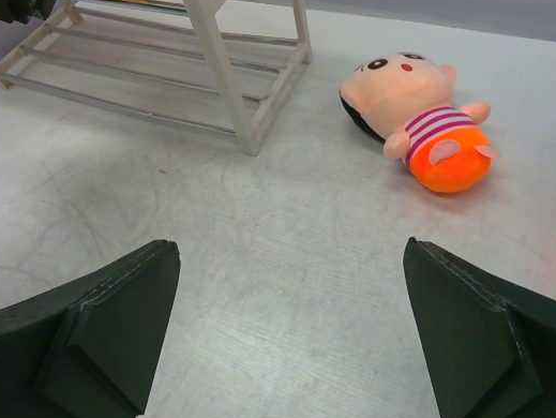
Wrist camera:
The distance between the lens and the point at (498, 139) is 459mm.
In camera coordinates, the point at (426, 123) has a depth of 400mm.
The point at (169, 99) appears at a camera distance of 584mm.
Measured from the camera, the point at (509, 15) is 560mm away.
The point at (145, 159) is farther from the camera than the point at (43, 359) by 457mm.
